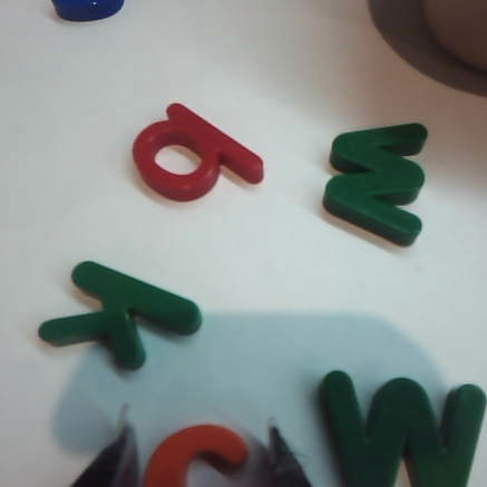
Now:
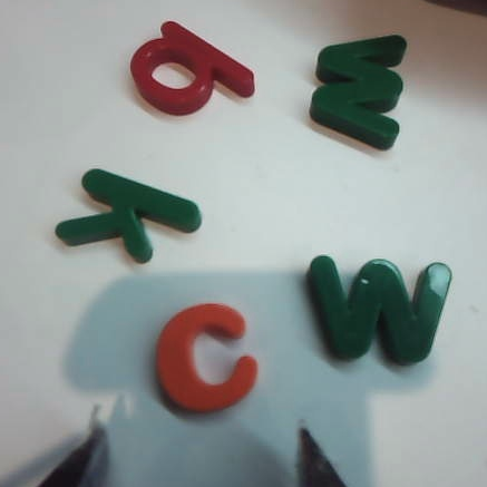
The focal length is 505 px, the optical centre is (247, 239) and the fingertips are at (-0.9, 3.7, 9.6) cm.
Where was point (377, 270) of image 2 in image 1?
[400, 391]
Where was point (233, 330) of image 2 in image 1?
[234, 460]
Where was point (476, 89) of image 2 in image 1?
out of view
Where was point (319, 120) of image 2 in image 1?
[333, 212]
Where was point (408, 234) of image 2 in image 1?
[434, 346]
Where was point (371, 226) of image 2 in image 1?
[392, 335]
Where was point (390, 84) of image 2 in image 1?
[410, 175]
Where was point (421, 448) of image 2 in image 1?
out of view
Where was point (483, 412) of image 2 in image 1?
out of view
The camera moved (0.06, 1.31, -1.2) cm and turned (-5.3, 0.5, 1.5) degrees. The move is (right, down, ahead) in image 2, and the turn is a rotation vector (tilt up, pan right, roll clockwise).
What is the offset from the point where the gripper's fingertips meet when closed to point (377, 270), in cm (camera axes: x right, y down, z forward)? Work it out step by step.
Match in image 1: (400, 391)
Lens distortion: small
Corrected for the turn = (400, 391) rotated by (5.3, -0.5, -1.5) degrees = (395, 337)
Shift in y = 337 - 270 = 67 px
Pixels from centre = 337 - 239 = 98 px
Depth = (focal length · move down - pixels from centre · move ahead) / shift = (505 · 1.31 - 98 · (-1.2)) / 67 = (661.55 - (-117.6)) / 67 = 779.15 / 67 = 11.6 cm
Right of the camera = (x - centre x) · depth / focal length = (377 - 247) · 11.6 / 505 = 3.0 cm
Down from the camera = (y - centre y) · depth / focal length = (270 - 239) · 11.6 / 505 = 0.7 cm
Offset = (right, down, depth) - fingertips = (3.0, 0.7, 11.6) - (-0.9, 3.7, 9.6) = (3.9, -3.0, 2.0) cm
Would closing now pinch that exact spot? no
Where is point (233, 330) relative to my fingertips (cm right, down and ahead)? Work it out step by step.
Match in image 1: (234, 460)
Lens distortion: small
Corrected for the turn = (234, 460) rotated by (5.3, -0.5, -1.5) degrees = (235, 407)
Shift in y = 407 - 330 = 77 px
Pixels from centre = 407 - 239 = 168 px
Depth = (focal length · move down - pixels from centre · move ahead) / shift = (505 · 1.31 - 168 · (-1.2)) / 77 = (661.55 - (-201.6)) / 77 = 863.15 / 77 = 11.2 cm
Right of the camera = (x - centre x) · depth / focal length = (233 - 247) · 11.2 / 505 = -0.3 cm
Down from the camera = (y - centre y) · depth / focal length = (330 - 239) · 11.2 / 505 = 2.0 cm
Offset = (right, down, depth) - fingertips = (-0.3, 2.0, 11.2) - (-0.9, 3.7, 9.6) = (0.6, -1.7, 1.6) cm
Would closing now pinch that exact spot? no
